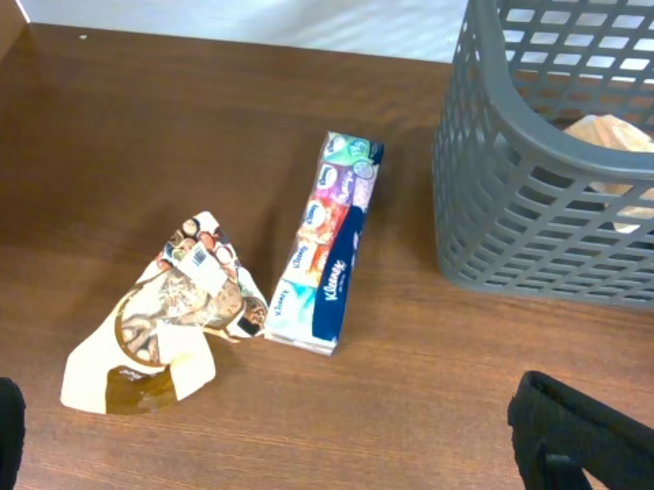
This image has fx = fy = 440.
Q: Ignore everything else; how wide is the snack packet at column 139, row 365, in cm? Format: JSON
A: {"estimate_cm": 11.7}
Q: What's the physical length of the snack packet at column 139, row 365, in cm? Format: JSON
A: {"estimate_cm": 19.1}
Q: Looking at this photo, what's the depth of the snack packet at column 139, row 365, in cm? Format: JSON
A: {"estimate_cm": 42.3}
